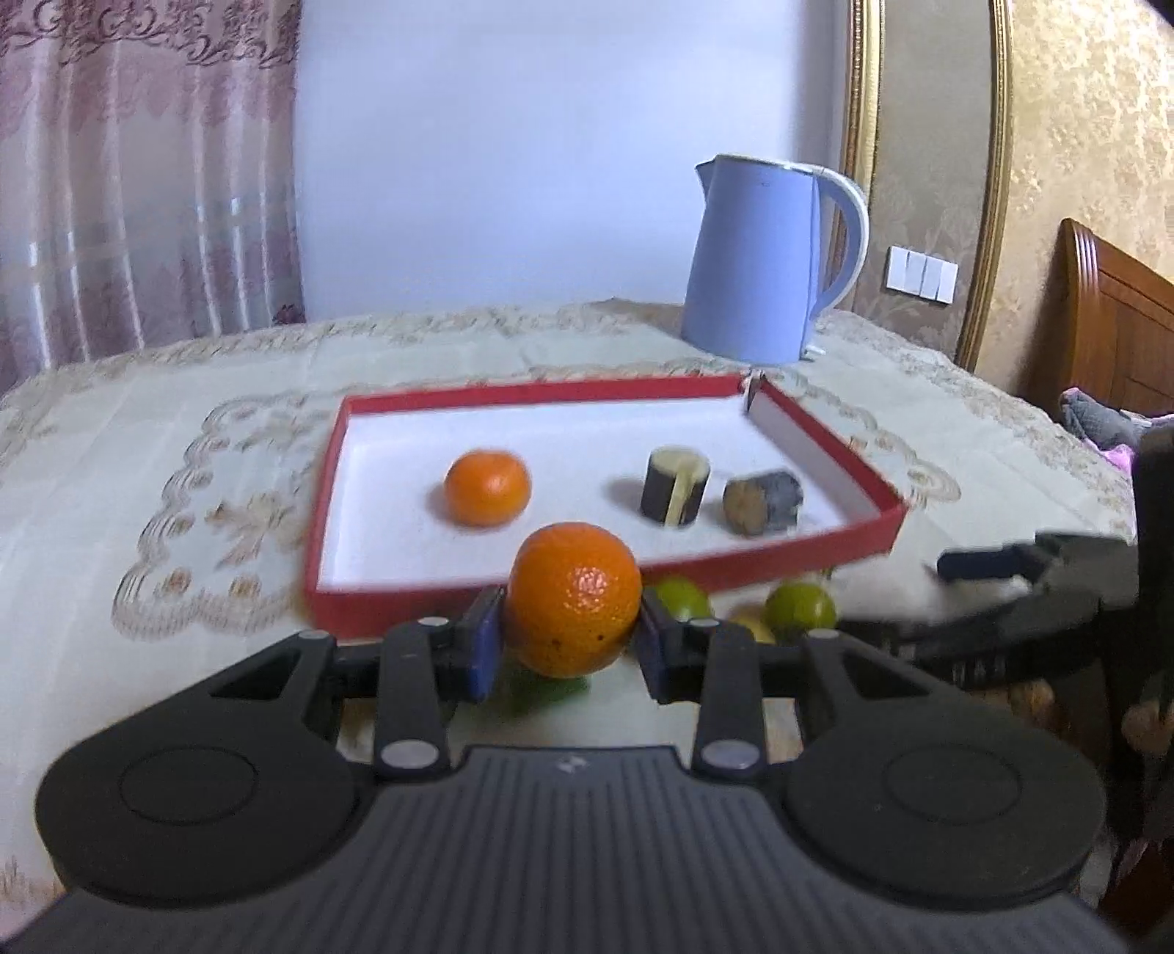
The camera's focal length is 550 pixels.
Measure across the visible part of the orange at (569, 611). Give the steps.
Physical size: about 4.0 cm
Endpoints: (554, 678), (589, 525)
Size in pixels = sqrt((589 - 554)^2 + (678 - 525)^2) = 157 px
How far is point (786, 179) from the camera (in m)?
0.490
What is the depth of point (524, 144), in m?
1.026
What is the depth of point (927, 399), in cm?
53.6
